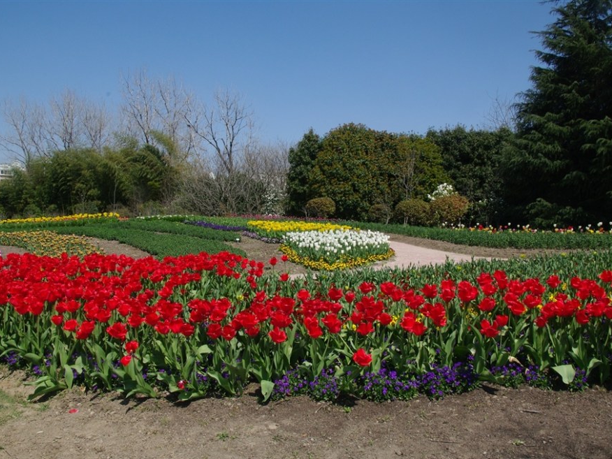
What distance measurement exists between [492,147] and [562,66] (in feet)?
13.9

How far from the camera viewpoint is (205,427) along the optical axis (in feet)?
9.87

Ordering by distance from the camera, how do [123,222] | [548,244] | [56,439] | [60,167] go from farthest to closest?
[60,167] > [123,222] > [548,244] > [56,439]

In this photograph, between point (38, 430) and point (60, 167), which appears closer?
point (38, 430)

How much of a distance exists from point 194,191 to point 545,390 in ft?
75.2

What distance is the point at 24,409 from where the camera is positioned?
11.1 feet

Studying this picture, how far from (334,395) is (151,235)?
35.8 feet

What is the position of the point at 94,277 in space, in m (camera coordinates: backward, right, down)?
(-4.65, -1.88, 0.43)

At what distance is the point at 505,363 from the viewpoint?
340cm

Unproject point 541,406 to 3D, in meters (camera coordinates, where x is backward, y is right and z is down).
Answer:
(-3.13, 1.41, 1.06)

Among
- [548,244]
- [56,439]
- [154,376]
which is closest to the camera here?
[56,439]

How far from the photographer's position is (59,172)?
2530cm

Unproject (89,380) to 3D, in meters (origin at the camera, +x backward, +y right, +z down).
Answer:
(-3.51, -1.45, 1.01)

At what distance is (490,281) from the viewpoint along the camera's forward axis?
3.81 metres

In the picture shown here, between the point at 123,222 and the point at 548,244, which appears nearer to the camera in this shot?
the point at 548,244

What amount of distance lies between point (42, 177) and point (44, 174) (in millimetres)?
233

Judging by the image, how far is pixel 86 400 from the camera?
3438 millimetres

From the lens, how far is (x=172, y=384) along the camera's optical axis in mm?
3260

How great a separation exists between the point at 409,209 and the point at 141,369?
16.1 m

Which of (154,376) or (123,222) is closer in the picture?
(154,376)

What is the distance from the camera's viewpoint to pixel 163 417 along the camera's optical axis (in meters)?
3.15

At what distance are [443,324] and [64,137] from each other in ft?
136

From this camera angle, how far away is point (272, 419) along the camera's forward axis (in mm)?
3091
